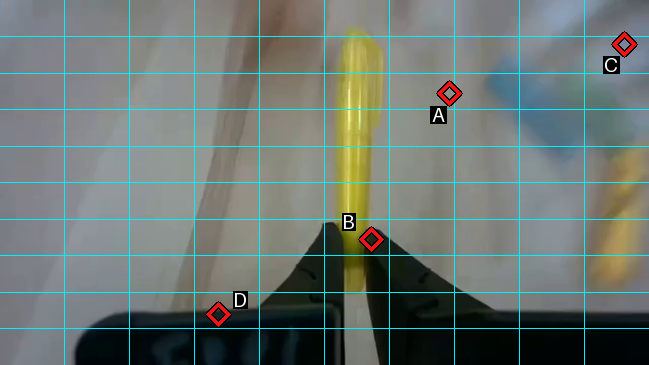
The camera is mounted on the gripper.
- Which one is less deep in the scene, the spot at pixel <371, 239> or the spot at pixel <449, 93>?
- the spot at pixel <371, 239>
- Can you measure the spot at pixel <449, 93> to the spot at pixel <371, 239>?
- 15.1 cm
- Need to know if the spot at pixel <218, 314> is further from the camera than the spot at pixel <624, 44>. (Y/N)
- N
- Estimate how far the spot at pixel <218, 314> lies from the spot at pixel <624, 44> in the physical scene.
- 42.1 cm
